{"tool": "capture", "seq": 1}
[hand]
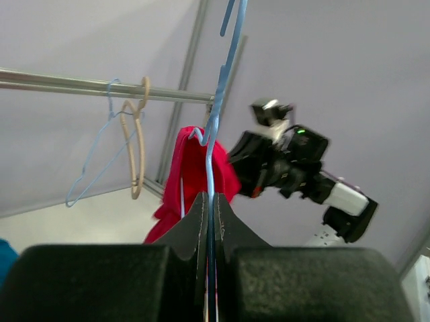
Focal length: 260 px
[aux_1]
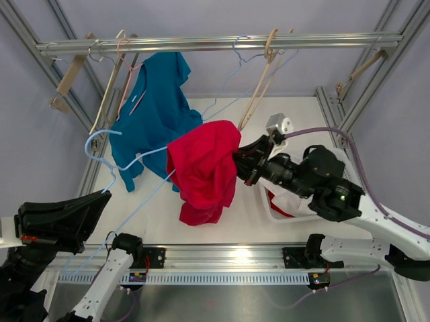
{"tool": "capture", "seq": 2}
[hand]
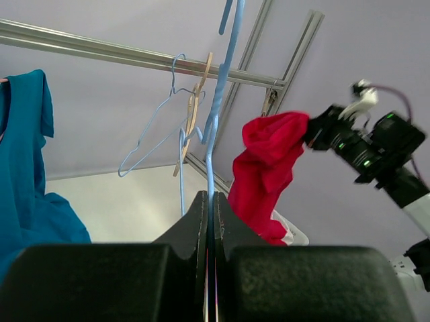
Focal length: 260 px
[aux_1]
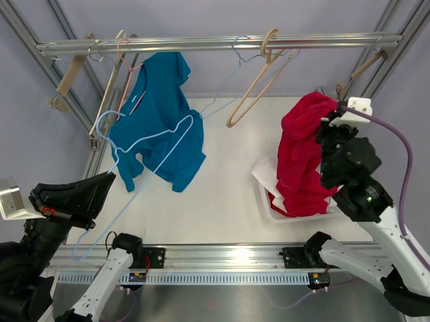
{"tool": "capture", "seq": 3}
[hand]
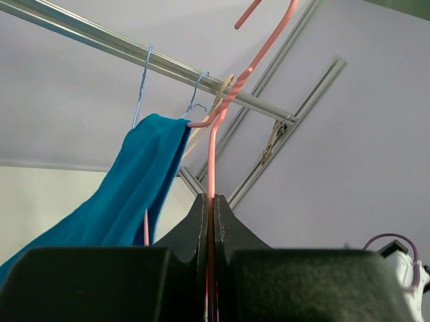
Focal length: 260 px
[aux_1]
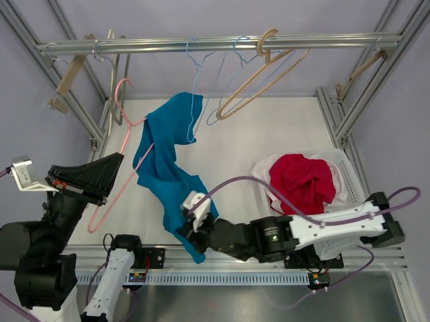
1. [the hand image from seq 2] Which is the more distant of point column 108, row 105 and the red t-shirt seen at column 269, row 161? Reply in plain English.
Point column 108, row 105.
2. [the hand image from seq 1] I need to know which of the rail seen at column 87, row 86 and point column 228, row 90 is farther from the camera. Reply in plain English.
That's point column 228, row 90.
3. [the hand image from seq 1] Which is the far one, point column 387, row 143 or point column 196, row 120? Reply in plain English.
I think point column 196, row 120.
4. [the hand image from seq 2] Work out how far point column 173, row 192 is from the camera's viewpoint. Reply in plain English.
That's 101.5 centimeters.
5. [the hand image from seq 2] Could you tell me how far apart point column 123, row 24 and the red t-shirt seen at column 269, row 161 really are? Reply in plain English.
roughly 57.7 centimeters
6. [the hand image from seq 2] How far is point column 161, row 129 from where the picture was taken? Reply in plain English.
I'd say 106.4 centimeters.
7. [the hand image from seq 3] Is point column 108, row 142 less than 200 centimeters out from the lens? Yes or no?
yes
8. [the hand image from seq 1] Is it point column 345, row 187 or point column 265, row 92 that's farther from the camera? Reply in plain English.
Point column 265, row 92 is the farther one.
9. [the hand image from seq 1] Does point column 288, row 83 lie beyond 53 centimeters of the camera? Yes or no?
yes
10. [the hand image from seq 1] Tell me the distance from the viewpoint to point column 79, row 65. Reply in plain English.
Point column 79, row 65 sits about 80.7 centimeters away.
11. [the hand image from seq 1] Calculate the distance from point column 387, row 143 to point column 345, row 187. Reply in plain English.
About 31.5 centimeters, straight-line.
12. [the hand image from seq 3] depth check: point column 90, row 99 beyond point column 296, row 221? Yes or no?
no
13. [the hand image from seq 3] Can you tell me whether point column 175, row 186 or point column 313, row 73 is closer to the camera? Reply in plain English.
Point column 313, row 73 is in front.
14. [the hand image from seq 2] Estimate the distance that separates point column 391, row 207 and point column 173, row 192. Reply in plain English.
Best guess: 72.9 centimeters.
